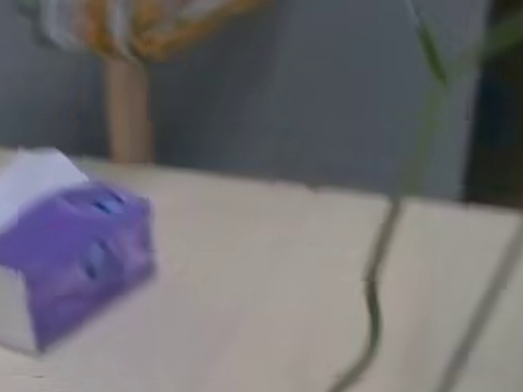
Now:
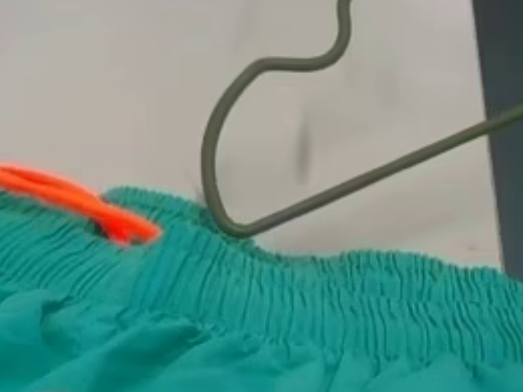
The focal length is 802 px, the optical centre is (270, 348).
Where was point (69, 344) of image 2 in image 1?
out of view
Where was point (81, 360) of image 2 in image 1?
out of view
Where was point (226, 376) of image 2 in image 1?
out of view
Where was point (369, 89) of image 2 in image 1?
out of view
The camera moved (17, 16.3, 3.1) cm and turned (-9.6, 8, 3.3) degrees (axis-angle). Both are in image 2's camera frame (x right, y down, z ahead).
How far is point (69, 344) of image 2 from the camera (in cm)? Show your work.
In image 1: out of view, so can't triangulate
Depth by eye ~ 17.4 cm
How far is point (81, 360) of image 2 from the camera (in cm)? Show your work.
In image 1: out of view, so can't triangulate
Depth by eye ~ 16.4 cm
